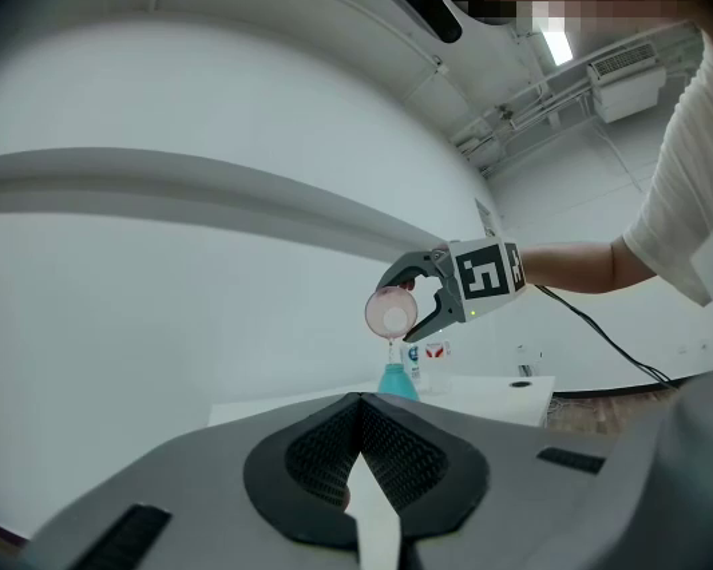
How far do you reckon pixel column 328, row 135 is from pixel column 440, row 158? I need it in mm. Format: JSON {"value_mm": 1256}
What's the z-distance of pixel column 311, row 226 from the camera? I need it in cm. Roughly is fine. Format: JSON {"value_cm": 83}
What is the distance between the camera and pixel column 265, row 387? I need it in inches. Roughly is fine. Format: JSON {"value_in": 23}
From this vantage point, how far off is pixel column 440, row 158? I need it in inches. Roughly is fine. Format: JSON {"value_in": 63}
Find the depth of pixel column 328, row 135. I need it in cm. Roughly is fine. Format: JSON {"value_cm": 83}
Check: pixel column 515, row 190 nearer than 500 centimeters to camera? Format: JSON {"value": true}
